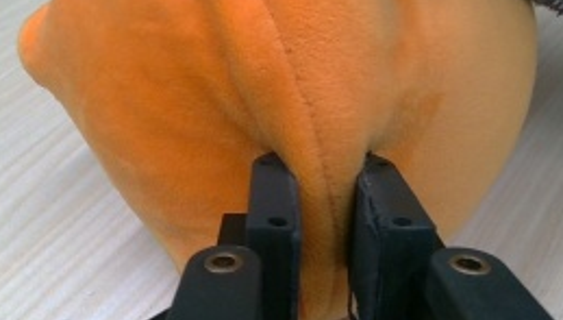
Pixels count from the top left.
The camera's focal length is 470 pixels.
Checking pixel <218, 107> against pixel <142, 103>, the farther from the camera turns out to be pixel <142, 103>.
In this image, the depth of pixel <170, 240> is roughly 0.128 m.
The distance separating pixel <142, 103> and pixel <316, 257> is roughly 0.058 m.
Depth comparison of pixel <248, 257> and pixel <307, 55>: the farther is pixel <307, 55>.
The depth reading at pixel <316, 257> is 0.096 m.
